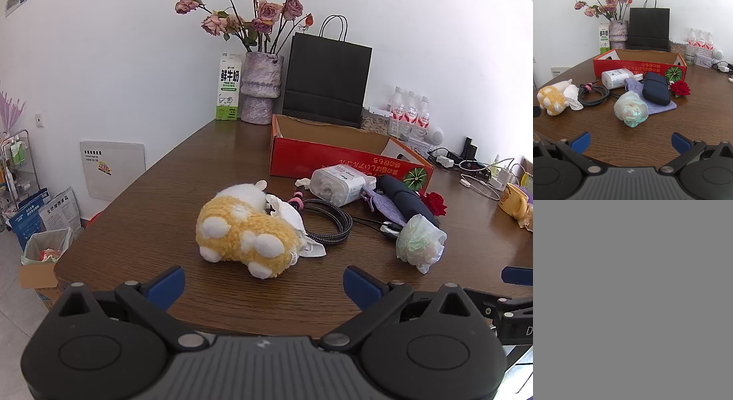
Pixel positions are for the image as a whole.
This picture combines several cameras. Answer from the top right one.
Before I do anything, I need to know how wide the plastic bag near (631, 111) is.
=> ~5.5 centimeters
In terms of depth, which comes first from the camera: the red box near (631, 66) or the lilac woven cloth bag near (662, 107)?
=> The lilac woven cloth bag
Need the farther of the plush toy near (552, 100) and the dark navy zip pouch near (656, 88) from the camera.
=> The dark navy zip pouch
Compute the depth of the plastic bag near (631, 111) in camera coordinates.
=> ~21.8 centimeters
Find the depth of the red artificial rose near (680, 87).
=> ~32.4 centimeters
Estimate how far the red box near (631, 66) lies from the red artificial rose near (680, 87) in the physical scene.
=> ~17.5 centimeters
